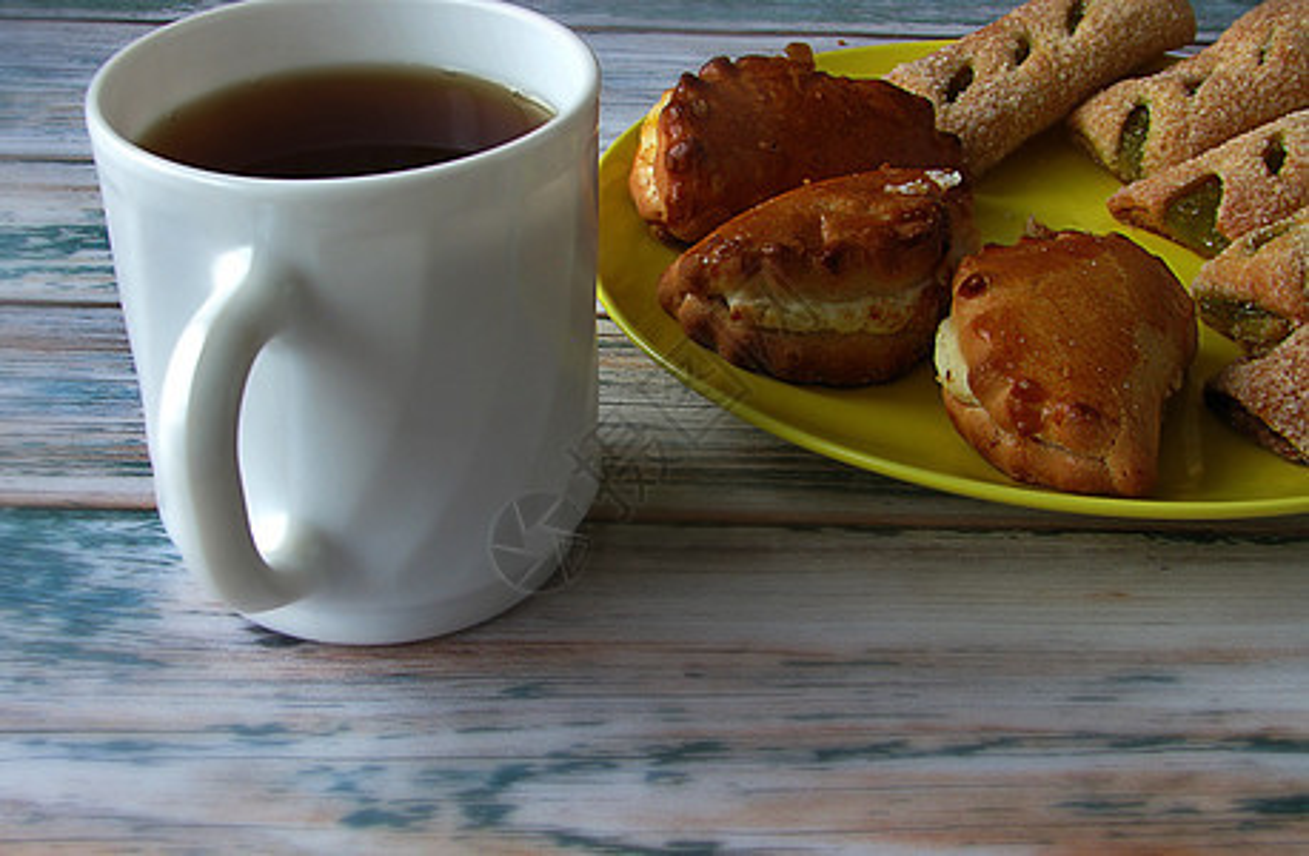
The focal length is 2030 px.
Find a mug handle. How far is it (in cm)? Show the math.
Location: (215, 437)
Endpoints: (221, 283), (229, 603)
Span in the image = √((229 - 221)² + (603 - 283)²) = 320 px
Physical span ≈ 5.2 cm
Distance from the camera = focal length × physical span / span in the image = 2030 × 5.2 / 320 = 33.0 cm
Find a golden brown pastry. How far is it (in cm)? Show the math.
Location: (771, 138)
Endpoints: (634, 164), (931, 107)
Span in the image = √((931 - 634)² + (164 - 107)²) = 302 px
Physical span ≈ 7.3 cm
Distance from the camera = focal length × physical span / span in the image = 2030 × 7.3 / 302 = 49.1 cm
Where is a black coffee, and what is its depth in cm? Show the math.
Location: (343, 121)
Endpoints: (138, 141), (548, 109)
Span in the image = √((548 - 138)² + (141 - 109)²) = 411 px
Physical span ≈ 7.7 cm
Distance from the camera = focal length × physical span / span in the image = 2030 × 7.7 / 411 = 38.0 cm
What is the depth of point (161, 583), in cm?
40.6
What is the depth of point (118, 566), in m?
0.411
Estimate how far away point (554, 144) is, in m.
0.346
